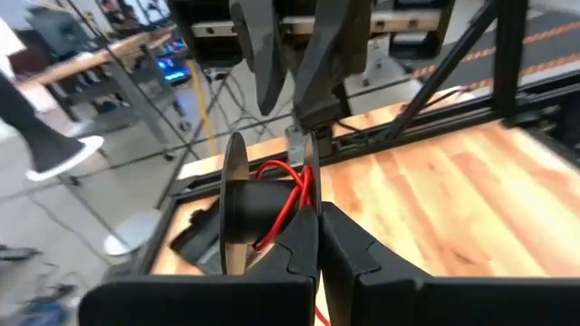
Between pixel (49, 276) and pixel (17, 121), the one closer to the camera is pixel (17, 121).
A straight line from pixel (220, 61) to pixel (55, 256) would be 2.474m long.
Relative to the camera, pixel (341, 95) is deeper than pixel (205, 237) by 0.433m.
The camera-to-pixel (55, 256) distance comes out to 2.008m.
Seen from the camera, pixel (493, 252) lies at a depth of 0.379m.
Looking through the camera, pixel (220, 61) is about 0.242m away.
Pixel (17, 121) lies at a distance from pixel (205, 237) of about 1.508m.
